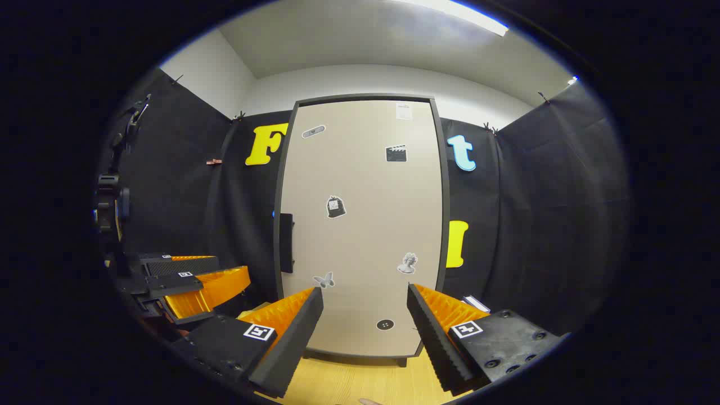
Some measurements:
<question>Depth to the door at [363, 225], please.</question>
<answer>roughly 34.0 centimetres</answer>
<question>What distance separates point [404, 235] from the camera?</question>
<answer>roughly 32.3 centimetres</answer>
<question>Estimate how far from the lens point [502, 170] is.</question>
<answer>roughly 76.9 centimetres</answer>
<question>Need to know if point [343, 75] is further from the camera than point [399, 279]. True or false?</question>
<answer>true</answer>
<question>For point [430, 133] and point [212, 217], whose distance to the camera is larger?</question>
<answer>point [212, 217]</answer>
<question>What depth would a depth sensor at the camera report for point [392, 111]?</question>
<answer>roughly 34.9 centimetres</answer>
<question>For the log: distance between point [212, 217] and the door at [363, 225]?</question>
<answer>roughly 92.2 centimetres</answer>
